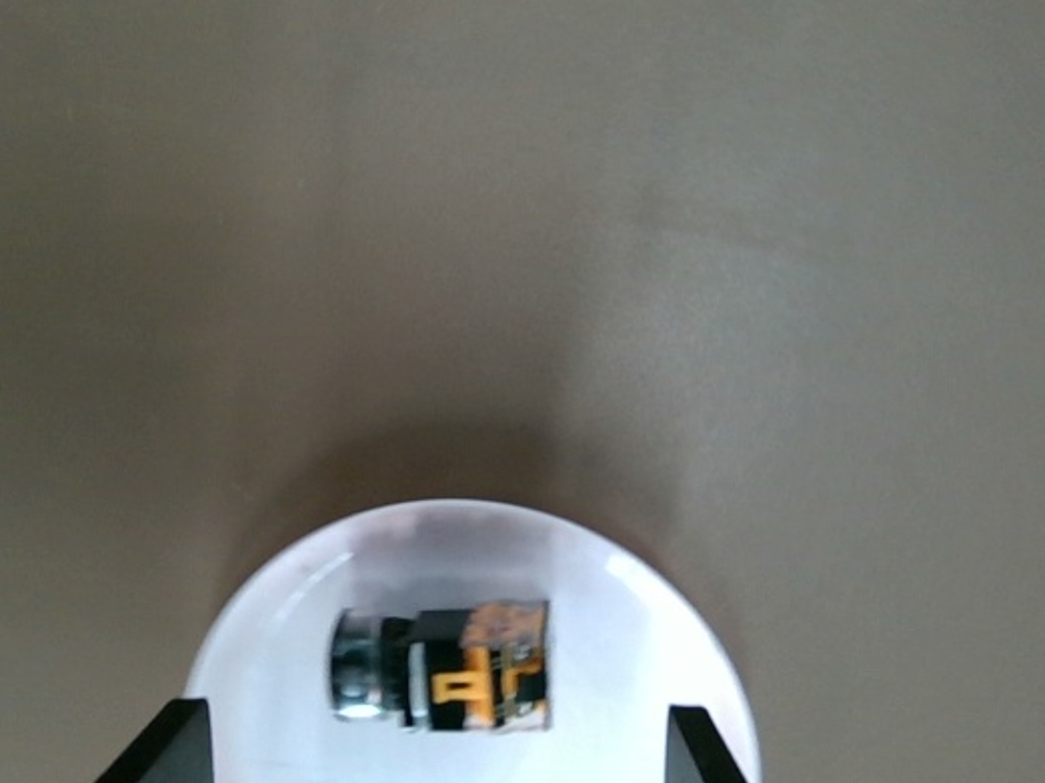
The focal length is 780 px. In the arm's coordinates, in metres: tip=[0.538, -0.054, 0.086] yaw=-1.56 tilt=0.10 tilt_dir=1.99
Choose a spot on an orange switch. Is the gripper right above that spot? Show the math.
Orange switch: pixel (445, 665)
Going straight down, the gripper lands at: (484, 594)
Error right in the image ≈ -0.008 m
Error up in the image ≈ -0.014 m
Image right, in the arm's axes = (cos(yaw), sin(yaw)) = (cos(-1.56), sin(-1.56)) = (0.011, -1.000)
Image up, in the arm's axes = (-sin(yaw), cos(yaw)) = (1.000, 0.011)
Move = error right × image right + error up × image up = -0.008 × (0.011, -1.000) + (-0.014) × (1.000, 0.011) = (-0.014, 0.008) m
New position = tip + move = (0.538, -0.054) + (-0.014, 0.008) = (0.524, -0.046) m
Distance to move = √((-0.014)² + 0.008²) = 0.016 m
Lined up (within 0.02 m)? 0.016 < 0.02, so yes
